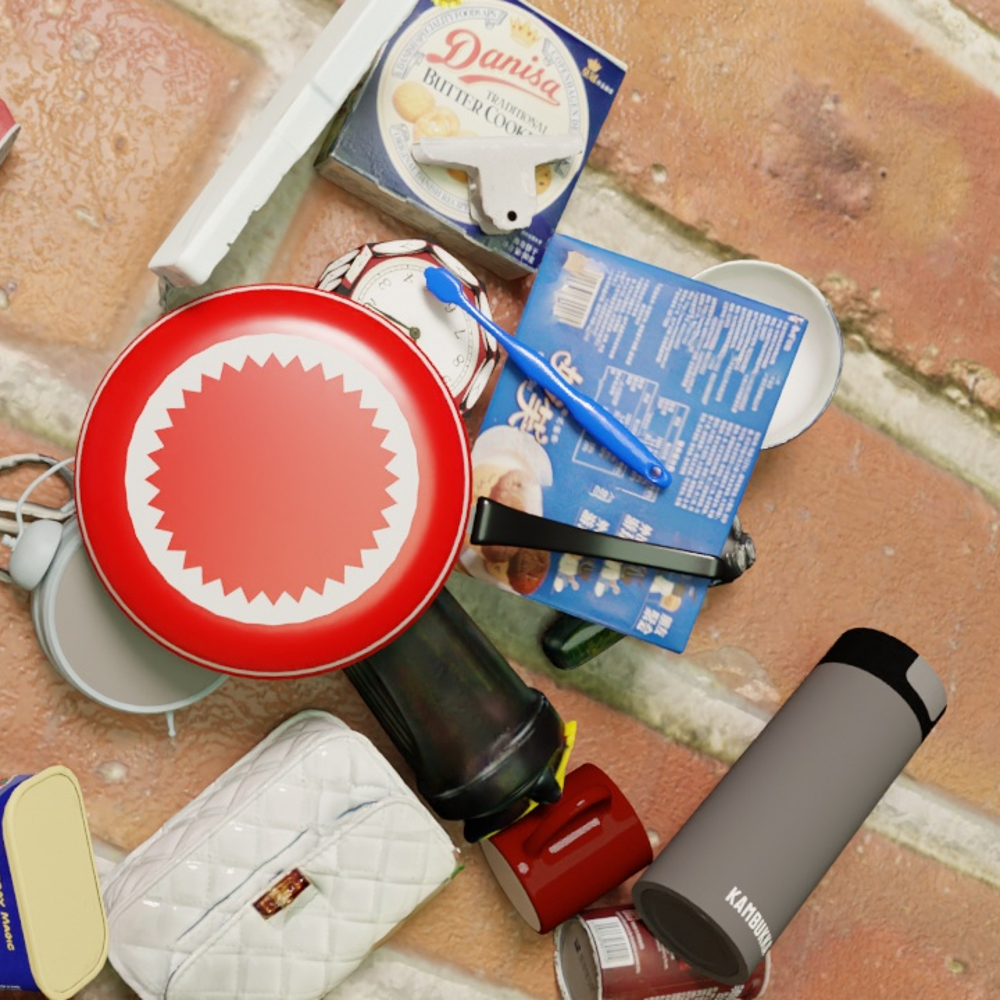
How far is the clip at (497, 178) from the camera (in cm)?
73.1
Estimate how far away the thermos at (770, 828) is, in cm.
80.5
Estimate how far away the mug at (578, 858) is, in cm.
78.0
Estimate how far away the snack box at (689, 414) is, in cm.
75.3
